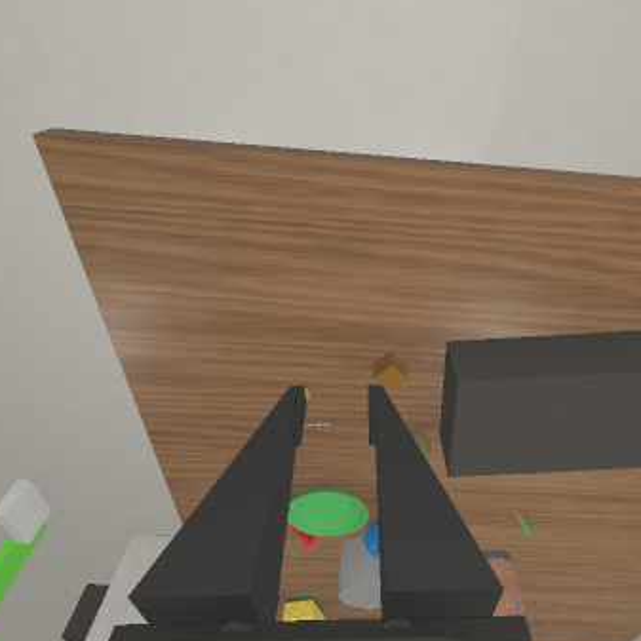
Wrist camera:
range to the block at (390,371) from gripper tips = 26.2 cm
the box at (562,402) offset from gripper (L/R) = right 20.5 cm
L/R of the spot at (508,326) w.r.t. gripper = right
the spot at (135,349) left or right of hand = left
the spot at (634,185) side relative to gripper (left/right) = right
